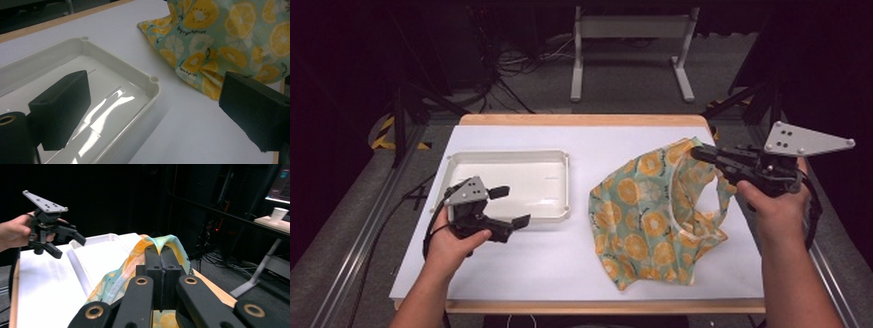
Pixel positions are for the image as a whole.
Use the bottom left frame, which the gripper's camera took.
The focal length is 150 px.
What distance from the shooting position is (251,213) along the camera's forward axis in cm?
136.5

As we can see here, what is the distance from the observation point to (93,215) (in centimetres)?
133.7

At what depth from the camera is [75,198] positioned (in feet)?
3.906

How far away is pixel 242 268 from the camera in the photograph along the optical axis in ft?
5.777

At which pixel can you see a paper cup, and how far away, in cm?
(279, 215), 100.4 cm

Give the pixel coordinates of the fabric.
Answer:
[116, 276]

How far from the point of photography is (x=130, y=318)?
0.048 metres

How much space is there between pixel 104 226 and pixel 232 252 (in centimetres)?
136.7

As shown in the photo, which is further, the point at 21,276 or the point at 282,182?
the point at 282,182

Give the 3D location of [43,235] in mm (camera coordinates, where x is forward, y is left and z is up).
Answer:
(354, 243, 23)

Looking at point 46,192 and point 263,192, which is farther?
point 263,192

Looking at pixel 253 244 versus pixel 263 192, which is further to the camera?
pixel 253 244

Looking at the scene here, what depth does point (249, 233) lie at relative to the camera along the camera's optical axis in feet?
5.711

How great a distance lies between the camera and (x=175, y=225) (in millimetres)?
1620

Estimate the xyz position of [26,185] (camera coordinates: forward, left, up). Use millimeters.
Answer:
(988, 788, 409)

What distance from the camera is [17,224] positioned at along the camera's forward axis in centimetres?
34.7

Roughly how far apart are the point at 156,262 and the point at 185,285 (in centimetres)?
2.4

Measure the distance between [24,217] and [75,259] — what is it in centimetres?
22.0

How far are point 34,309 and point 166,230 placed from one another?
4.834 feet
